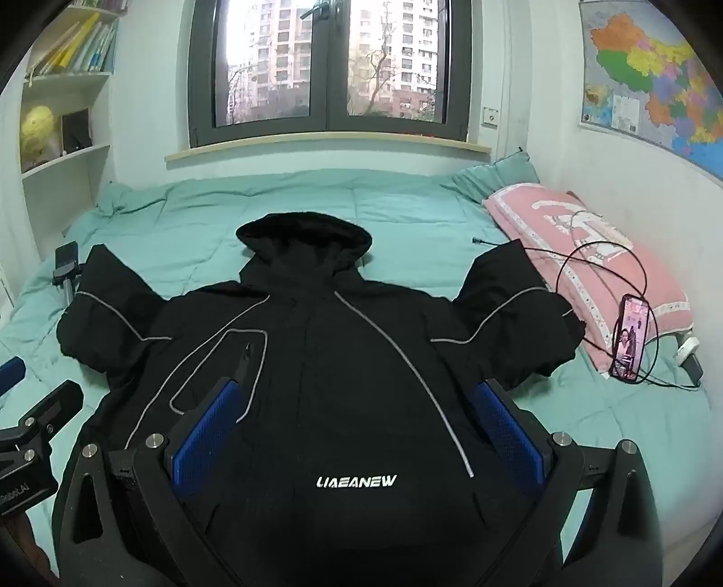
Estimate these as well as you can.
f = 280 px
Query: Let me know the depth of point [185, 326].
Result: It's roughly 38.8 cm from the lens.
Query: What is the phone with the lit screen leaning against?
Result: The phone is leaning against the pink pillow.
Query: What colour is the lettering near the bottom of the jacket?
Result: The lettering is white.
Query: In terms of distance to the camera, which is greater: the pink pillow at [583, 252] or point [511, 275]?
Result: Looks like the pink pillow at [583, 252].
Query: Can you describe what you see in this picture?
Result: A black hooded jacket is spread out on a bed with teal bedding in front of your gripper, with a pillow, a phone and a cable to the right, a window behind, shelves on the left and a colourful map on the right wall.
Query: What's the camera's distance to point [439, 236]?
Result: That's 72.7 cm.
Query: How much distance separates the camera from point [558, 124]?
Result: Around 74.0 cm.
